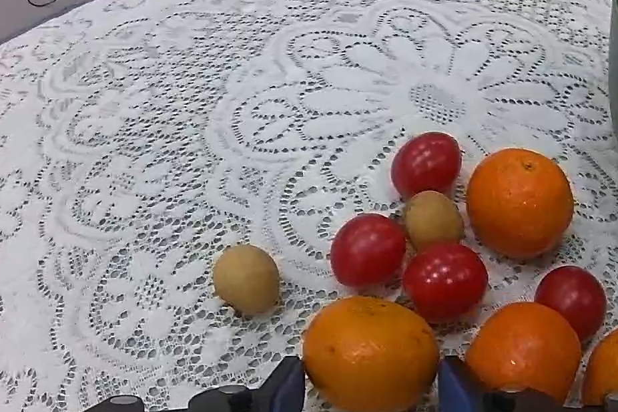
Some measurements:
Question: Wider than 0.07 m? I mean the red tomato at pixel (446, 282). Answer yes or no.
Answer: No

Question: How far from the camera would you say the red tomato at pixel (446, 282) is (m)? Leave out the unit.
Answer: 0.178

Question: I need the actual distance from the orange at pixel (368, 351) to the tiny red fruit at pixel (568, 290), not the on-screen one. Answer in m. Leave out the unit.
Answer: 0.082

